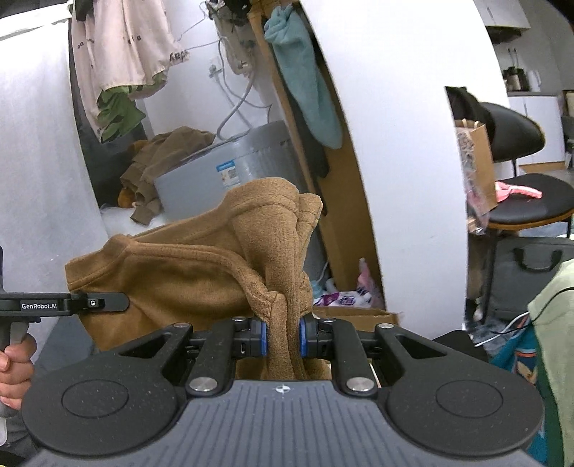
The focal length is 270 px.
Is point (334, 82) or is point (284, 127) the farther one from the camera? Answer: It's point (284, 127).
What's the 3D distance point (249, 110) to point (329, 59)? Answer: Approximately 0.669m.
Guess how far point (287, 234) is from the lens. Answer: That's 0.121m.
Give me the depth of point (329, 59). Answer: The camera is 0.471m from point (329, 59).
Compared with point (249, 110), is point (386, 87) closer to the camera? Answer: Yes.
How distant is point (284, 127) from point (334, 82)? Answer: approx 0.549m
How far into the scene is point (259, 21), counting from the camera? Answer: Roughly 0.708m.
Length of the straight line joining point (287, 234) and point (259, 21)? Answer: It comes to 0.995m.
